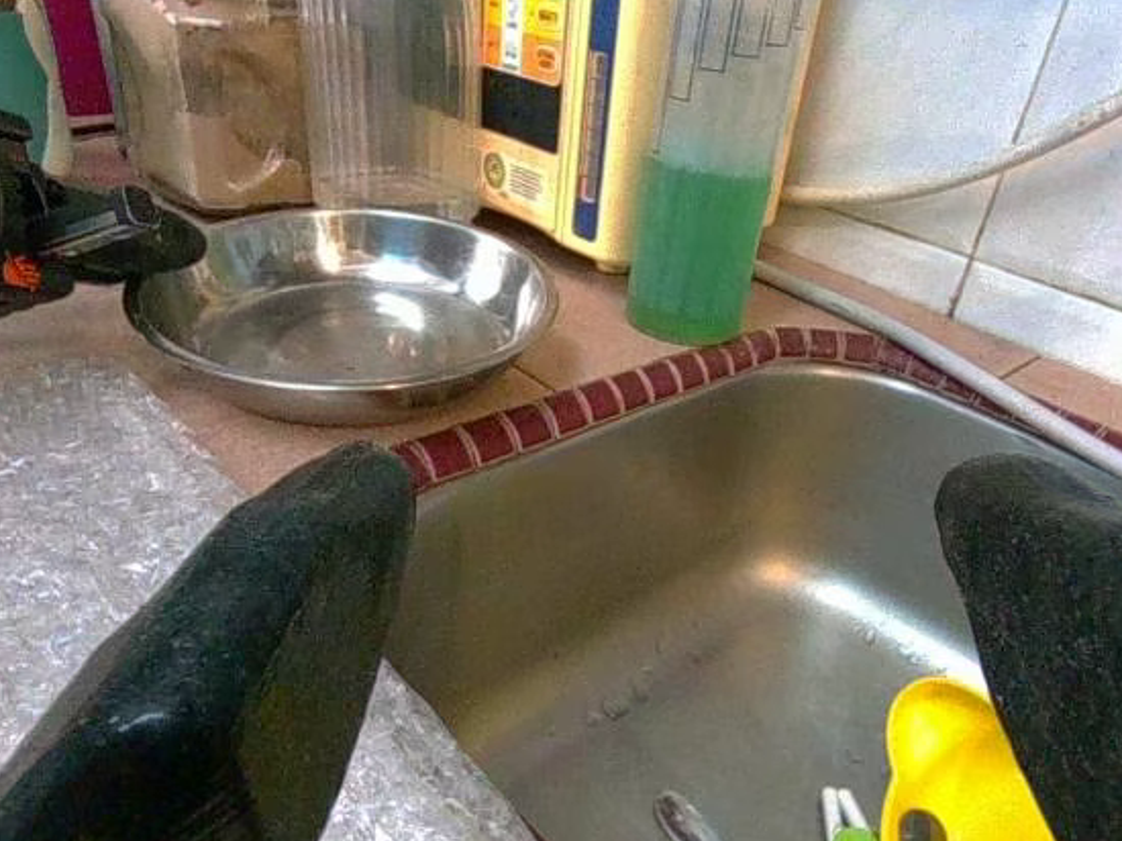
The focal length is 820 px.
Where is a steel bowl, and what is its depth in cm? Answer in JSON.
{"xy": [323, 317], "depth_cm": 36.7}
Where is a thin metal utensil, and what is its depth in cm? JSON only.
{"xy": [682, 821], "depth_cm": 34.8}
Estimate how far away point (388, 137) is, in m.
0.428
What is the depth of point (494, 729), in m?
0.360
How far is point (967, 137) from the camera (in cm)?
43.6
